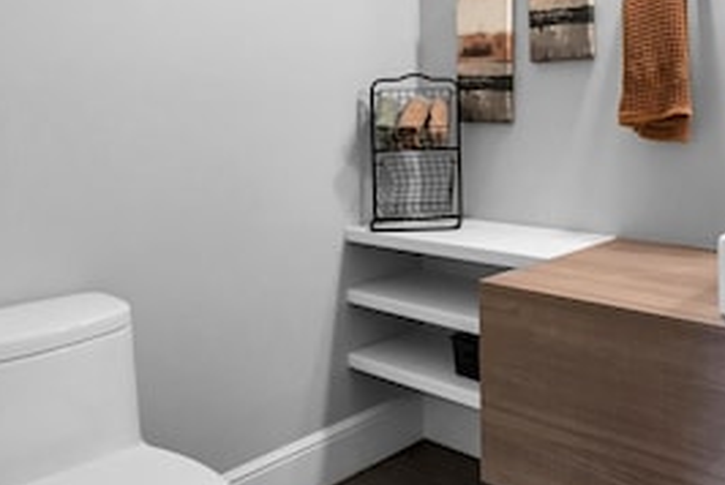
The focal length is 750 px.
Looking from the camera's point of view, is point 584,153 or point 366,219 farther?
point 366,219

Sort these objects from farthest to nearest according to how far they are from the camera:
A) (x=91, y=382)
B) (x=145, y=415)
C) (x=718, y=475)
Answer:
(x=145, y=415), (x=91, y=382), (x=718, y=475)

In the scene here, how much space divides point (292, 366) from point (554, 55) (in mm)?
1147

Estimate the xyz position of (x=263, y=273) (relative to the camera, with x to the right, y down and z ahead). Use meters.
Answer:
(-0.25, 0.07, 2.20)

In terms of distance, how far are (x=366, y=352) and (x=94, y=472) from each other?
0.88 metres

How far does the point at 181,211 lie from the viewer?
205 cm

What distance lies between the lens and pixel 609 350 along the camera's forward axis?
134cm

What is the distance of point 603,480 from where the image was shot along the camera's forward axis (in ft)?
4.57

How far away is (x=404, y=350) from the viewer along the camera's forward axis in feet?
7.83

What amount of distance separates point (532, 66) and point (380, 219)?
65cm

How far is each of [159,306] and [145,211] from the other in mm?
240

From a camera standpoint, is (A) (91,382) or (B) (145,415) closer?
(A) (91,382)

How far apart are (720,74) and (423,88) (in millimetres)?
977

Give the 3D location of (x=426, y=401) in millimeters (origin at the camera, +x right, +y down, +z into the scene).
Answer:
(230, 511, 2569)

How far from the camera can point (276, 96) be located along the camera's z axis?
2147mm

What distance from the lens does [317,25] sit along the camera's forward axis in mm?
2180

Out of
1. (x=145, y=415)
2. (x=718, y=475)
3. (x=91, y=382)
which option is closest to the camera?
(x=718, y=475)

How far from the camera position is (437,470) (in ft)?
7.91

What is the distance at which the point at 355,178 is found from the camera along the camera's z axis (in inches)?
92.5

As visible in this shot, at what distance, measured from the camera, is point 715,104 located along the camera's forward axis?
1664mm

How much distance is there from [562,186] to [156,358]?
1.12m

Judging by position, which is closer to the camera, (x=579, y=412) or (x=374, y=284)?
(x=579, y=412)

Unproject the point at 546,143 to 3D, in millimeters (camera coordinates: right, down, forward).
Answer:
(527, -284, 2084)
